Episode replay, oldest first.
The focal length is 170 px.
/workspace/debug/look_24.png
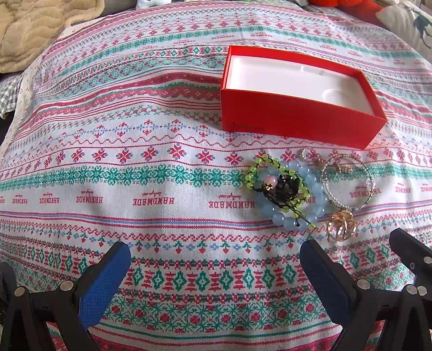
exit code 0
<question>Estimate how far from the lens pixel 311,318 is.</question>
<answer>12.8 cm from the camera.</answer>
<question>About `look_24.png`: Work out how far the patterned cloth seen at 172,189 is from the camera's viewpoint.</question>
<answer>Around 18.2 cm.</answer>
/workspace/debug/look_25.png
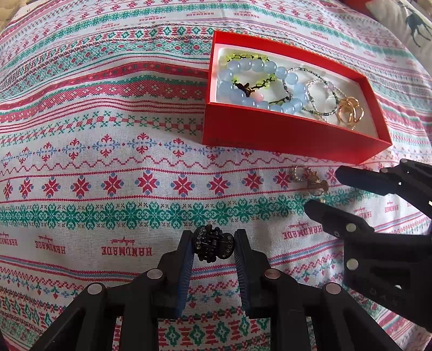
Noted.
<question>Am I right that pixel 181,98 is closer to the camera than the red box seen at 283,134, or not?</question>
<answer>no</answer>
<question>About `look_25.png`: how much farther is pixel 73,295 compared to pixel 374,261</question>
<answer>3.2 cm.</answer>
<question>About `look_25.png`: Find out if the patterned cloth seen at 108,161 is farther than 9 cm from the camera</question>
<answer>yes</answer>
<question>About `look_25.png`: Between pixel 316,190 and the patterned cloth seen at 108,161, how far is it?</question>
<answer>Approximately 19.4 cm.</answer>
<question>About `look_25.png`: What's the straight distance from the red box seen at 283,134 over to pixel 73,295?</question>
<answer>About 23.0 cm, straight-line.</answer>
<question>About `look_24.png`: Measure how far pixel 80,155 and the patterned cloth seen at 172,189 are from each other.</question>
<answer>~12.7 cm</answer>
